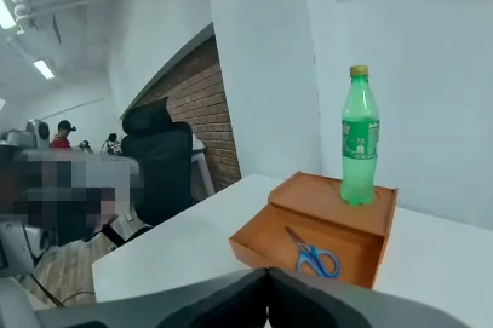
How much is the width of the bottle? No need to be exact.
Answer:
roughly 57 millimetres
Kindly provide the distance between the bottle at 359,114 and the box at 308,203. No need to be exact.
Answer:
roughly 187 millimetres
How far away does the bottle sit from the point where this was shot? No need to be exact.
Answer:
roughly 250 millimetres
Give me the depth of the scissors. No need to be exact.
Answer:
roughly 302 millimetres
